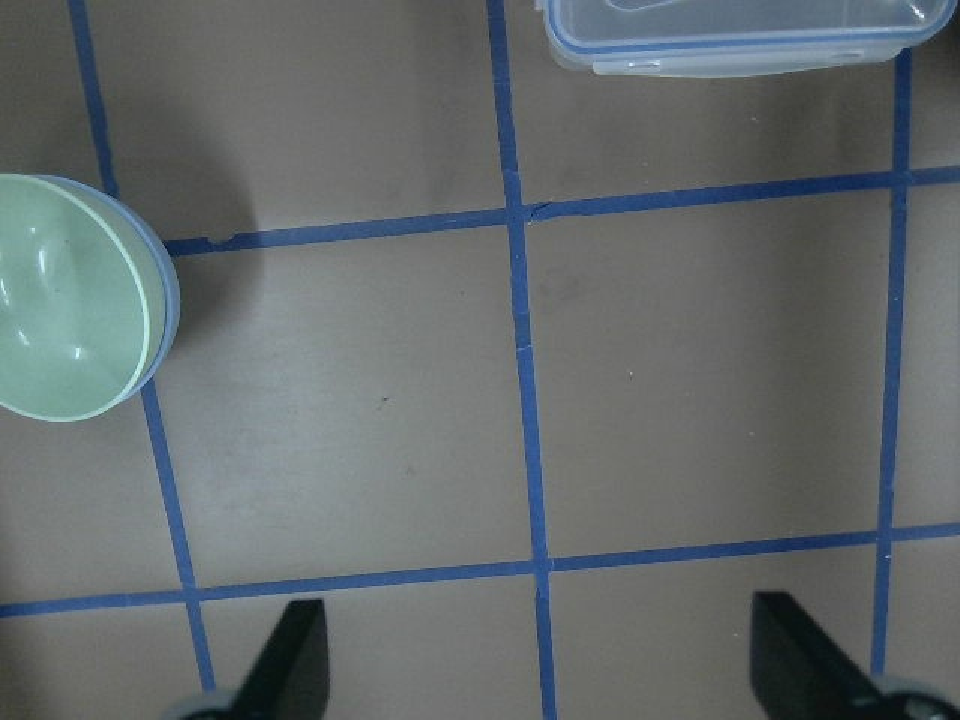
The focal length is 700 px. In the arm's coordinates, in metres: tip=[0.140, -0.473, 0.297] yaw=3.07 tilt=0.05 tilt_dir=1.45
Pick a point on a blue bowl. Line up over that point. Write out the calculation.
Blue bowl: at (171, 308)
Going straight down, the gripper lands at: (503, 374)
Offset right in the picture ≈ -0.189 m
Offset up in the picture ≈ 0.051 m
Picture right, in the arm's axes = (cos(yaw), sin(yaw)) = (cos(3.07), sin(3.07)) = (-0.997, 0.072)
Picture up, in the arm's axes = (-sin(yaw), cos(yaw)) = (-0.072, -0.997)
Move = offset right · picture right + offset up · picture up = -0.189 · (-0.997, 0.072) + 0.051 · (-0.072, -0.997) = (0.185, -0.064) m
Goal = tip + move = (0.140, -0.473) + (0.185, -0.064) = (0.325, -0.537) m
Length of the move = √(0.185² + (-0.064)²) = 0.196 m
Lined up before moving (within 0.02 m)? 0.196 ≥ 0.02, so no
